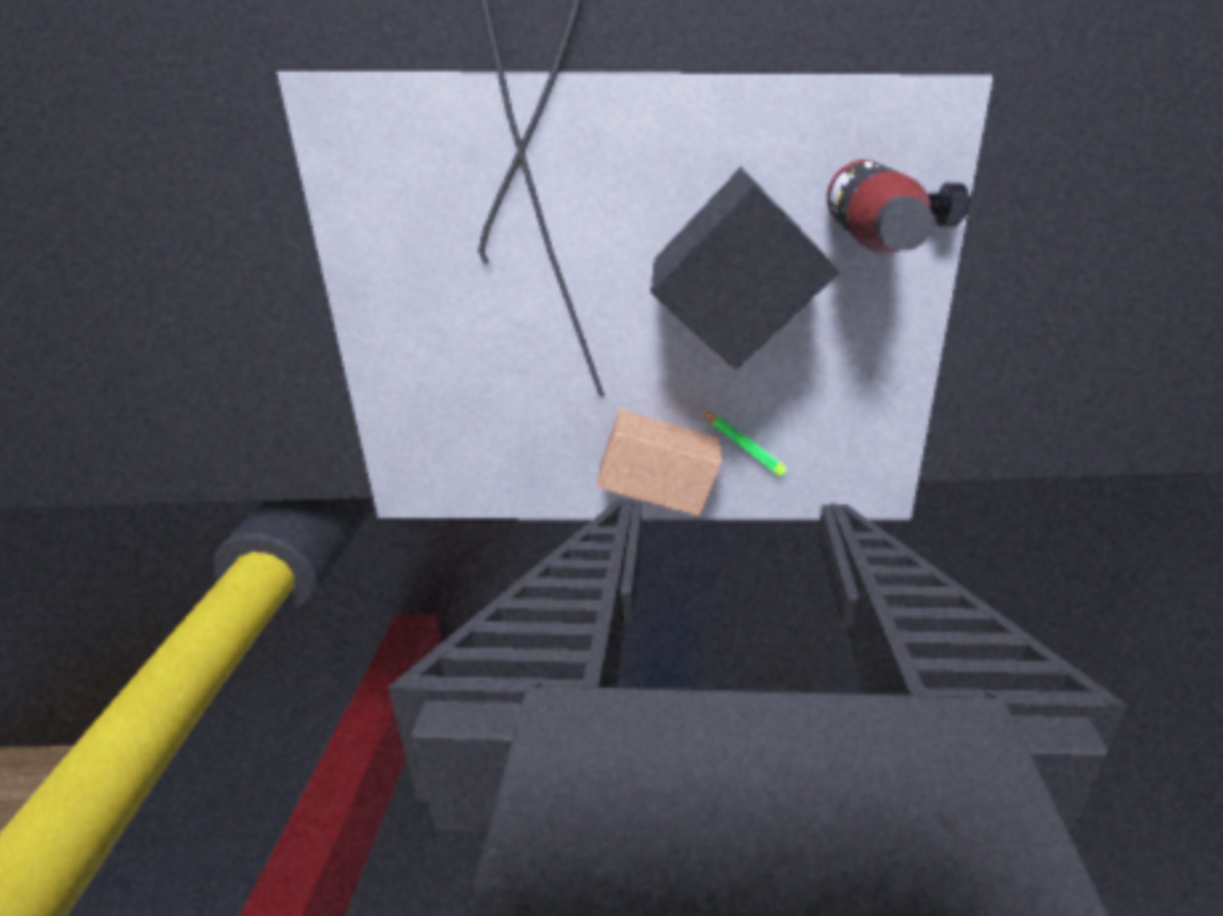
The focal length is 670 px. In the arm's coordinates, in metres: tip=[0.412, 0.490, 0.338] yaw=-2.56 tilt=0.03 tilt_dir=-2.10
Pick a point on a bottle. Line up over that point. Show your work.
Bottle: pixel (879, 208)
Where the gripper would land: (691, 212)
Offset right in the image ≈ 0.108 m
Offset up in the image ≈ 0.020 m
Image right, in the arm's axes = (cos(yaw), sin(yaw)) = (cos(-2.56), sin(-2.56)) = (-0.836, -0.549)
Image up, in the arm's axes = (-sin(yaw), cos(yaw)) = (0.549, -0.836)
Move = offset right × image right + offset up × image up = 0.108 × (-0.836, -0.549) + 0.020 × (0.549, -0.836) = (-0.079, -0.076) m
New position = tip + move = (0.412, 0.490) + (-0.079, -0.076) = (0.333, 0.414) m
Length of the move = √((-0.079)² + (-0.076)²) = 0.110 m
Lined up before the move (within 0.02 m)? 0.110 ≥ 0.02, so no
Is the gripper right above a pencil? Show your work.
Pencil: pixel (744, 442)
Where the gripper would land: (691, 212)
Offset right in the image ≈ 0.047 m
Offset up in the image ≈ -0.187 m
Image right, in the arm's axes = (cos(yaw), sin(yaw)) = (cos(-2.56), sin(-2.56)) = (-0.836, -0.549)
Image up, in the arm's axes = (-sin(yaw), cos(yaw)) = (0.549, -0.836)
Move = offset right × image right + offset up × image up = 0.047 × (-0.836, -0.549) + (-0.187) × (0.549, -0.836) = (-0.142, 0.131) m
New position = tip + move = (0.412, 0.490) + (-0.142, 0.131) = (0.270, 0.621) m
Length of the move = √((-0.142)² + 0.131²) = 0.193 m
Lined up (within 0.02 m)? 0.193 ≥ 0.02, so no
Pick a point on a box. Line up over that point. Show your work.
Box: pixel (738, 269)
Where the gripper would land: (691, 212)
Offset right in the image ≈ 0.028 m
Offset up in the image ≈ -0.018 m
Image right, in the arm's axes = (cos(yaw), sin(yaw)) = (cos(-2.56), sin(-2.56)) = (-0.836, -0.549)
Image up, in the arm's axes = (-sin(yaw), cos(yaw)) = (0.549, -0.836)
Move = offset right × image right + offset up × image up = 0.028 × (-0.836, -0.549) + (-0.018) × (0.549, -0.836) = (-0.033, 0.000) m
New position = tip + move = (0.412, 0.490) + (-0.033, 0.000) = (0.379, 0.490) m
Length of the move = √((-0.033)² + 0.000²) = 0.033 m
Lined up before the move (within 0.02 m)? 0.033 ≥ 0.02, so no
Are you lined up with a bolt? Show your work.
Bolt: pixel (951, 205)
Where the gripper would land: (691, 212)
Offset right in the image ≈ 0.176 m
Offset up in the image ≈ 0.011 m
Image right, in the arm's axes = (cos(yaw), sin(yaw)) = (cos(-2.56), sin(-2.56)) = (-0.836, -0.549)
Image up, in the arm's axes = (-sin(yaw), cos(yaw)) = (0.549, -0.836)
Move = offset right × image right + offset up × image up = 0.176 × (-0.836, -0.549) + 0.011 × (0.549, -0.836) = (-0.141, -0.106) m
New position = tip + move = (0.412, 0.490) + (-0.141, -0.106) = (0.271, 0.384) m
Length of the move = √((-0.141)² + (-0.106)²) = 0.176 m
Lined up (within 0.02 m)? 0.176 ≥ 0.02, so no
